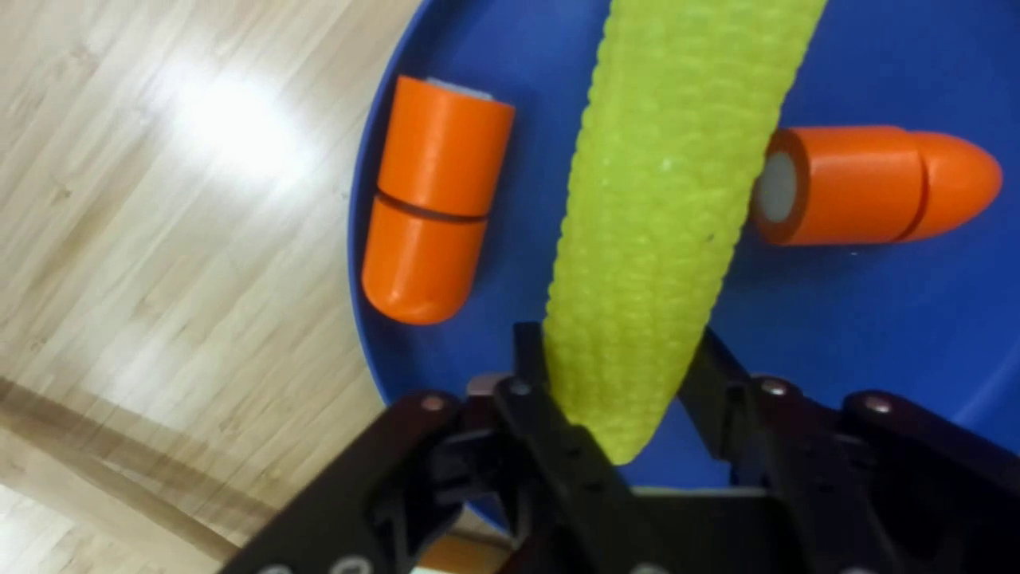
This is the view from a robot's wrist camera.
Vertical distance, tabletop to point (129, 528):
2.0 cm
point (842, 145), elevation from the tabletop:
1.9 cm
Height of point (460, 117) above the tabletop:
3.0 cm
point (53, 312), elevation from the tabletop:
0.0 cm
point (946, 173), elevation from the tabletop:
2.4 cm
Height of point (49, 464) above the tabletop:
1.6 cm
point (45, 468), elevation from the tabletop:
1.6 cm
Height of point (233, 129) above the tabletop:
0.0 cm
